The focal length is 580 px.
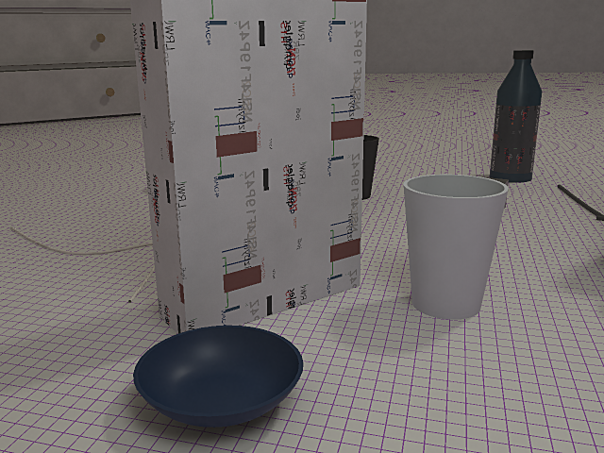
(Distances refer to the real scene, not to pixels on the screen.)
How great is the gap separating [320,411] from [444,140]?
1.102 meters

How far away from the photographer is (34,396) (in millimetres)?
397

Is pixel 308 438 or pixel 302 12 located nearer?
pixel 308 438

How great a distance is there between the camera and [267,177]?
47.7cm

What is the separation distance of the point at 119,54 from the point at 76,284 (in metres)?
1.463

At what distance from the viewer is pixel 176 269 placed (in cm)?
45.9

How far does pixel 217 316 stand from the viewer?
480 millimetres

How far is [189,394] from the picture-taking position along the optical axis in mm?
393

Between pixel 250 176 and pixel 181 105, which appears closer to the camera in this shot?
pixel 181 105

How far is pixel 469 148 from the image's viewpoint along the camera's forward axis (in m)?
1.276

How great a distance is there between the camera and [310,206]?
51.2 cm

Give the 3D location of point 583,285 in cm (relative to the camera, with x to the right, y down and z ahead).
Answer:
(27.3, 5.7, 57.6)

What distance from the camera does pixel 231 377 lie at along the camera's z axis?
16.31 inches

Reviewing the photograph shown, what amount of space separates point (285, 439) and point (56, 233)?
0.508m

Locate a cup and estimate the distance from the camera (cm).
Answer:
(451,241), 47.8 cm

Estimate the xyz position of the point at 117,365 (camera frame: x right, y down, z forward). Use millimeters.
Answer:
(-140, 106, 436)

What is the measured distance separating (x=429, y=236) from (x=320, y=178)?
4.17 inches

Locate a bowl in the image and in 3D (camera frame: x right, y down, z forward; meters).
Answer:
(218, 375), at (-0.060, 0.107, 0.416)

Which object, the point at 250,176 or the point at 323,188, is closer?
the point at 250,176
